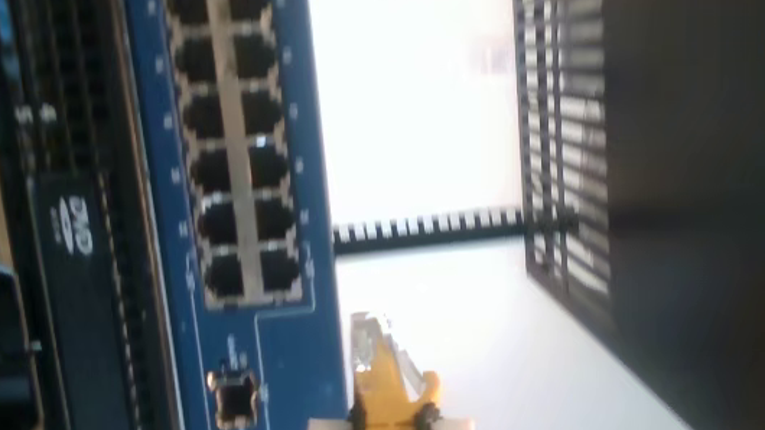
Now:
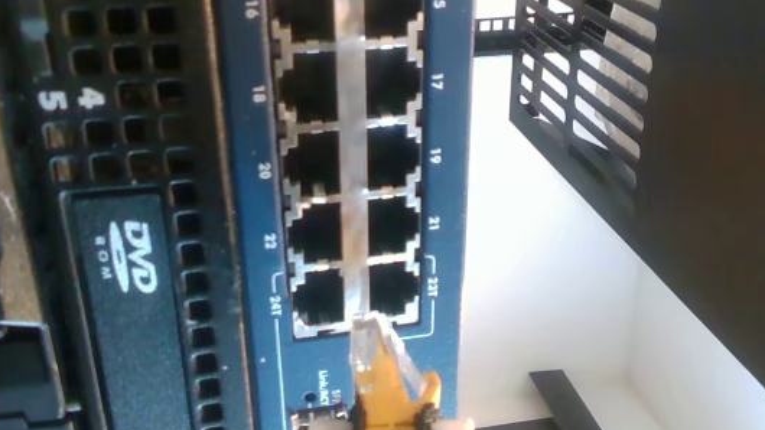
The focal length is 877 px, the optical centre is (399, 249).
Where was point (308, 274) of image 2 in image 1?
[214, 258]
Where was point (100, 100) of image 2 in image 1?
[53, 113]
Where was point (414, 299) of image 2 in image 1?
[297, 279]
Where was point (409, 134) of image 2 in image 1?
[278, 152]
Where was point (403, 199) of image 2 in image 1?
[279, 199]
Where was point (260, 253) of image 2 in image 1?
[176, 240]
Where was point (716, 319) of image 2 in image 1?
[676, 404]
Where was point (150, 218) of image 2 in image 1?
[87, 195]
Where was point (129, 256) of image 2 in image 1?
[73, 224]
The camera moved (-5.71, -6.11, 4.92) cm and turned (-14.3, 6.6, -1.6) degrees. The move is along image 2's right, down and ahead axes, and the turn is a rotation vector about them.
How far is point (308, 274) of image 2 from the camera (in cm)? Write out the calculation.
Same point in image 1: (214, 258)
Lens distortion: small
Corrected for the turn = (214, 258) rotated by (14.3, -6.6, 1.6) degrees = (100, 24)
Shift in y = 24 − 274 = -250 px
Pixels from centre = 24 − 249 = -225 px
Depth = (focal length × move down − pixels from centre × move ahead) / shift = (877 × (-6.11) − (-225) × 4.92) / (-250) = (-5358.47 − (-1107)) / (-250) = -4251.47 / (-250) = 17.0 cm
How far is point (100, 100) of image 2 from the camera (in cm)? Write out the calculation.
Same point in image 1: (53, 113)
Lens distortion: small
Corrected for the turn = (53, 113) rotated by (14.3, -6.6, 1.6) degrees = (-96, -154)
Shift in y = -154 − 100 = -254 px
Pixels from centre = -154 − 249 = -403 px
Depth = (focal length × move down − pixels from centre × move ahead) / shift = (877 × (-6.11) − (-403) × 4.92) / (-254) = (-5358.47 − (-1982.76)) / (-254) = -3375.71 / (-254) = 13.3 cm
